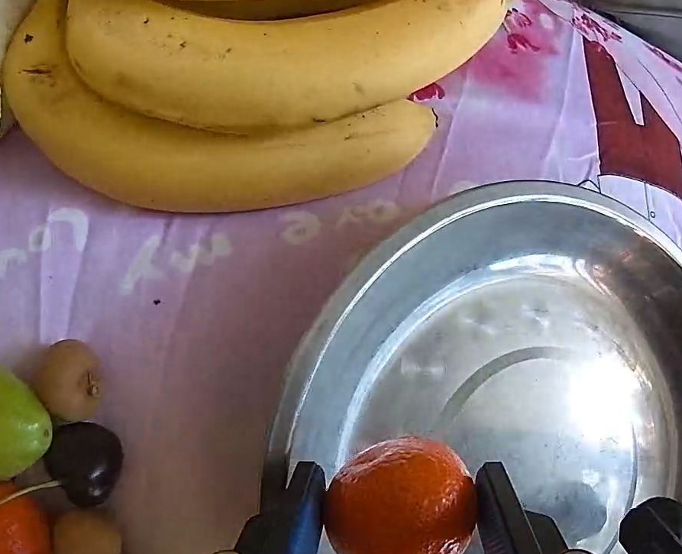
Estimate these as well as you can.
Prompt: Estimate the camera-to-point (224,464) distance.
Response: Roughly 15.0 cm.

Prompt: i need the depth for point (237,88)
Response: Approximately 13.1 cm.

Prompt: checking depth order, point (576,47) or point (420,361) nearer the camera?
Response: Point (420,361) is nearer.

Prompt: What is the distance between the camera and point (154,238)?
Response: Maybe 16.8 cm.

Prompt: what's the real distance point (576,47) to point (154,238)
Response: About 27.3 cm.

